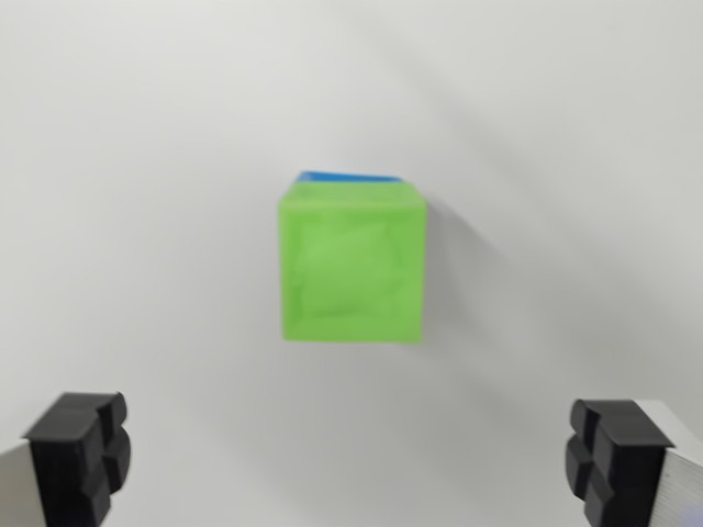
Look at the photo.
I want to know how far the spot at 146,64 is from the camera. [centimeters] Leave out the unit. 27.9
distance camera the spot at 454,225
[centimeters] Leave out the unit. 30.1
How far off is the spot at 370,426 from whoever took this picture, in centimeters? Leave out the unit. 33.3
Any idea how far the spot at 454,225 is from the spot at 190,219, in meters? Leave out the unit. 0.142
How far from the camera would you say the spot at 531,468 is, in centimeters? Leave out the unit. 34.1
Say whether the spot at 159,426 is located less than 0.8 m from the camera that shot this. yes
